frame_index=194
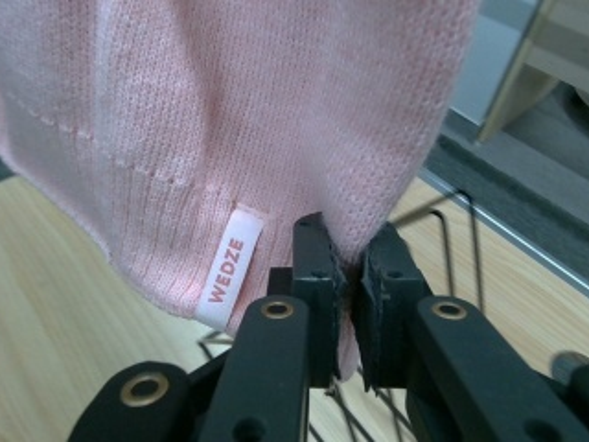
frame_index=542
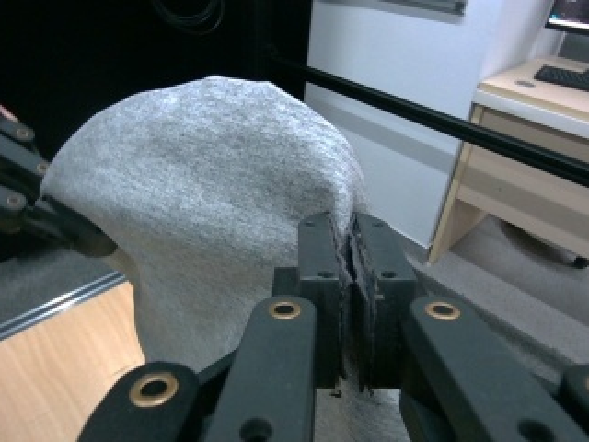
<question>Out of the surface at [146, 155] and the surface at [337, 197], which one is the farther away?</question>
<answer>The farther one is the surface at [146, 155].</answer>
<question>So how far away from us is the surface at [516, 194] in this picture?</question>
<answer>Approximately 126 cm.</answer>
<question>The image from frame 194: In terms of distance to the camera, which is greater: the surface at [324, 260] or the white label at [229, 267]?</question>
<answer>Looks like the white label at [229, 267].</answer>
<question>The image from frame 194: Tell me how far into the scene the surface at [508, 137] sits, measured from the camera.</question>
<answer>145 cm.</answer>
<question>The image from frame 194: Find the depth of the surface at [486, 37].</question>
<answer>I'd estimate 122 cm.</answer>
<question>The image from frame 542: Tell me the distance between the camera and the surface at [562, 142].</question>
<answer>Estimated at 108 cm.</answer>
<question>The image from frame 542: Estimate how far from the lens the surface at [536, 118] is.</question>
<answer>Maybe 109 cm.</answer>
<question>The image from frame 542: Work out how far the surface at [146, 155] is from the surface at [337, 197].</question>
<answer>It's about 9 cm.</answer>
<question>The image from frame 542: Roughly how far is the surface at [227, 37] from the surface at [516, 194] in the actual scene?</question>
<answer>Around 118 cm, point to point.</answer>
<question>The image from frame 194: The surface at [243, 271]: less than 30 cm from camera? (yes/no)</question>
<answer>Yes.</answer>
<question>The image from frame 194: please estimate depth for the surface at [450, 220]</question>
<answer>It's 45 cm away.</answer>
